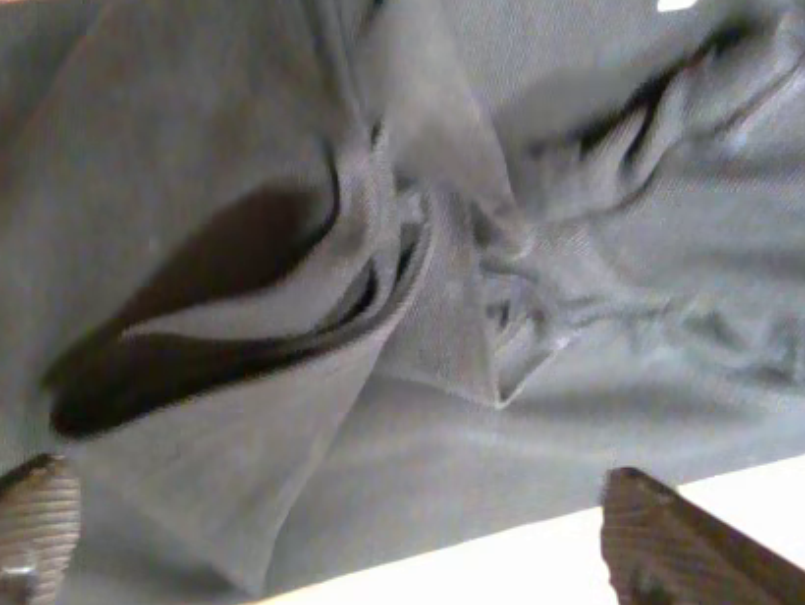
The sideways correction needed to align the end effector with the black garment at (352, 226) is 0.4 cm to the right.
The remaining forward travel before the fingers are even with the black garment is 6.9 cm.
Pointing the TCP at the black garment means moving it in the image up.
